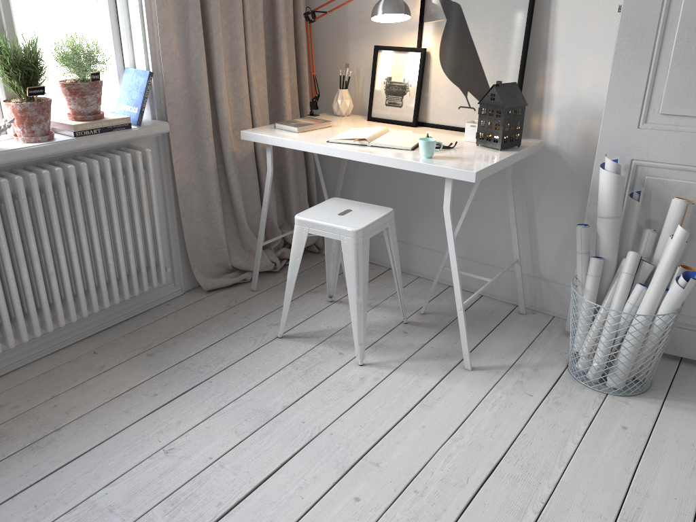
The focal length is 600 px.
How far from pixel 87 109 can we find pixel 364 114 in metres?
1.30

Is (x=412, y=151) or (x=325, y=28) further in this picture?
(x=325, y=28)

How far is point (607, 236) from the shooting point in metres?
2.19

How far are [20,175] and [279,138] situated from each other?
0.95m

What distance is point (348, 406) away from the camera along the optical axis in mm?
2086

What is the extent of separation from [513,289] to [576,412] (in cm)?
82

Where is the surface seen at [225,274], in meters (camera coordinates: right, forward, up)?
(-0.60, 2.93, -0.08)

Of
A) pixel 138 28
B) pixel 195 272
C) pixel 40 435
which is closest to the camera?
pixel 40 435

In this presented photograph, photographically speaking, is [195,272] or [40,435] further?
[195,272]

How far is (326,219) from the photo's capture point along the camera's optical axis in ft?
7.52

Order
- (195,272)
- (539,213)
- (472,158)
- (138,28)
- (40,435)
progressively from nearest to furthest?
(40,435)
(472,158)
(138,28)
(539,213)
(195,272)

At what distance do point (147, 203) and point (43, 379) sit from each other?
77cm

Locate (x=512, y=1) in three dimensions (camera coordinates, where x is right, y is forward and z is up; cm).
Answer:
(64, 235, 100)

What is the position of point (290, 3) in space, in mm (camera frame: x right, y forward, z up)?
(-271, 2844, 1204)

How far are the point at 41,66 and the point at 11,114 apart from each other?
20 centimetres

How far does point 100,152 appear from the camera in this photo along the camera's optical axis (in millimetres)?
2351

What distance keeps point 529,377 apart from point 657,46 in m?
1.24

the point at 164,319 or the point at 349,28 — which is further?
the point at 349,28

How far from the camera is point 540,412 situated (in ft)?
6.79

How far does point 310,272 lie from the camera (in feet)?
10.2

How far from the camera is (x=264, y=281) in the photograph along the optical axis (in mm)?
3008

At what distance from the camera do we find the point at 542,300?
2732 mm

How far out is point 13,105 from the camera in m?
2.04
